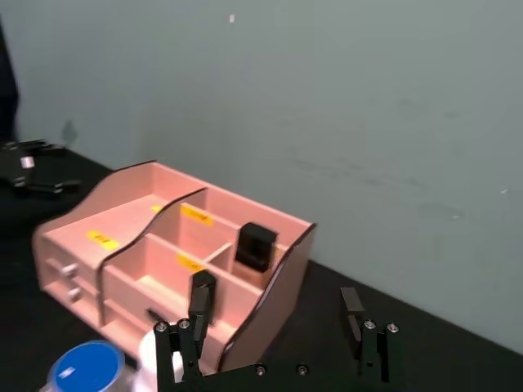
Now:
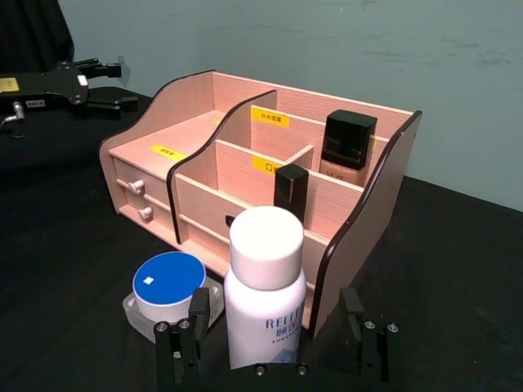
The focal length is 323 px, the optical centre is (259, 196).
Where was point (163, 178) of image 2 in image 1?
[94, 267]
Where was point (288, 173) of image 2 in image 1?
[199, 279]
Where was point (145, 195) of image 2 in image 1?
[73, 279]
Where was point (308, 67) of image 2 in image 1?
[240, 162]
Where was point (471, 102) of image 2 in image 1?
[362, 210]
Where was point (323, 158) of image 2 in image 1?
[236, 259]
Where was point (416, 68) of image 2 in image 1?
[323, 177]
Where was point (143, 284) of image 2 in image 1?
[61, 376]
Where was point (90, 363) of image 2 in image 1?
out of view
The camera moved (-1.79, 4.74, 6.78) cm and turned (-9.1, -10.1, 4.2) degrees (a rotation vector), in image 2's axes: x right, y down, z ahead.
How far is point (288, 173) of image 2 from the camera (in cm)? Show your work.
Match in image 1: (199, 279)
Lens distortion: small
Corrected for the turn = (199, 279) rotated by (9.1, 10.1, -4.2) degrees = (262, 227)
Parallax in y = 227 - 173 = 54 px
Pixels from centre = 227 - 196 = 31 px
Depth = (focal length * move down - pixels from centre * move ahead) / parallax = (323 * 4.74 - 31 * 6.78) / 54 = (1531.02 - 210.18) / 54 = 1320.84 / 54 = 24.5 cm
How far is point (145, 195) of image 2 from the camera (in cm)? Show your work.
Match in image 1: (73, 279)
Lens distortion: small
Corrected for the turn = (73, 279) rotated by (9.1, 10.1, -4.2) degrees = (150, 232)
Parallax in y = 232 - 195 = 37 px
Pixels from centre = 232 - 196 = 36 px
Depth = (focal length * move down - pixels from centre * move ahead) / parallax = (323 * 4.74 - 36 * 6.78) / 37 = (1531.02 - 244.08) / 37 = 1286.94 / 37 = 34.8 cm
